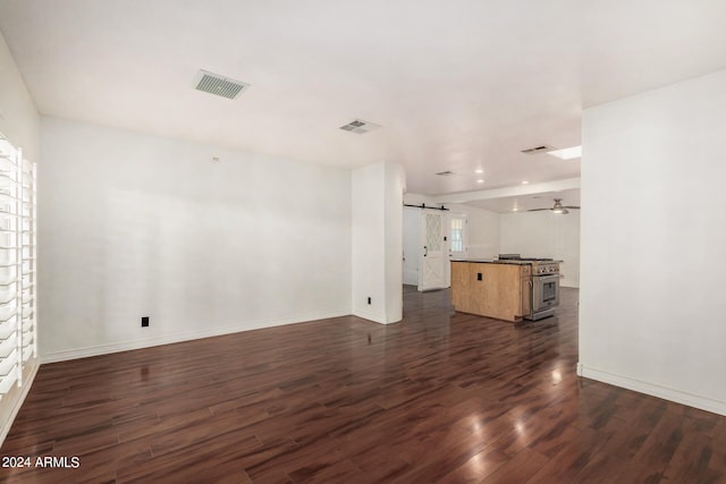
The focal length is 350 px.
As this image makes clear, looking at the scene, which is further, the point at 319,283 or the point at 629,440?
the point at 319,283

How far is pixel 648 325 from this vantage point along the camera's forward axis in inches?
116

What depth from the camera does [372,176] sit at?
572 cm

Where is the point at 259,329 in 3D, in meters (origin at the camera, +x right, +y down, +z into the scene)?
(-1.52, 1.28, 5.06)

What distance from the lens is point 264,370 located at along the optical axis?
11.5 ft

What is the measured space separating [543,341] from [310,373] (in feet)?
10.3

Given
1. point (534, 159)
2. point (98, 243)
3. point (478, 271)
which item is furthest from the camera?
point (478, 271)

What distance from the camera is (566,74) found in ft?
8.71

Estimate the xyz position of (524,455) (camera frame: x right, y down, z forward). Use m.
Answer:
(0.97, 1.28, 2.07)

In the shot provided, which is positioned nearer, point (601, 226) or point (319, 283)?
point (601, 226)

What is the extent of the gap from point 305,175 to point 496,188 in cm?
465

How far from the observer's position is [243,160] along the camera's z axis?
4980mm

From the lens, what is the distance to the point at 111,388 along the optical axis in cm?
304

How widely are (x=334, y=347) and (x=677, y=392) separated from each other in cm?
324

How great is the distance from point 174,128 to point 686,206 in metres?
5.01

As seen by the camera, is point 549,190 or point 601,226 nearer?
point 601,226

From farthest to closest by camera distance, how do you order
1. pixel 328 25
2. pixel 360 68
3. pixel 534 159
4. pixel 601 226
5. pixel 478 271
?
1. pixel 478 271
2. pixel 534 159
3. pixel 601 226
4. pixel 360 68
5. pixel 328 25

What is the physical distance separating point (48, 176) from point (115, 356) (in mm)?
2057

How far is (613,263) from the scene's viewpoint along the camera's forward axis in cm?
314

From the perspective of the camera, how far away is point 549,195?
7824 millimetres

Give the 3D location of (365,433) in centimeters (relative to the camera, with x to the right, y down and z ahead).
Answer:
(2, 129, 232)

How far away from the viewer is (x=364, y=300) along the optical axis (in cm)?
590

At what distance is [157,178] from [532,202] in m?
8.61
